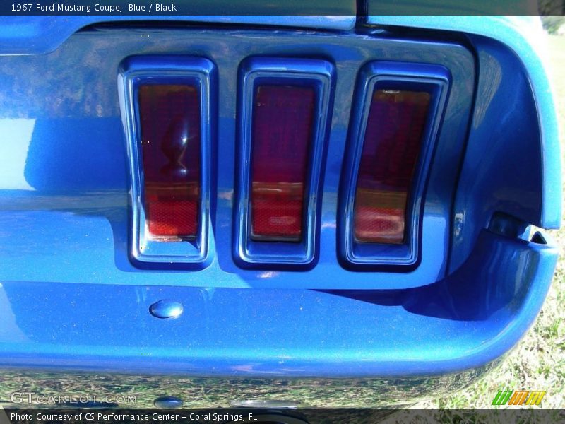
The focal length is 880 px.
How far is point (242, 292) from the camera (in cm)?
83.3
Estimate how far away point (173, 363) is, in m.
0.765
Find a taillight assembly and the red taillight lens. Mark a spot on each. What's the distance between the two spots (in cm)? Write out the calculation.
Taillight assembly: at (169, 155), depth ~ 83.2 cm
Red taillight lens: at (389, 164), depth ~ 84.3 cm
Gap in the image plane ~ 20.9 cm
Depth gap = 84.3 - 83.2 = 1.1 cm
Straight-line distance = sqrt(gap in the image plane**2 + depth gap**2) = sqrt(20.9**2 + 1.1**2) = 20.9 cm
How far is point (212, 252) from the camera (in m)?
0.858
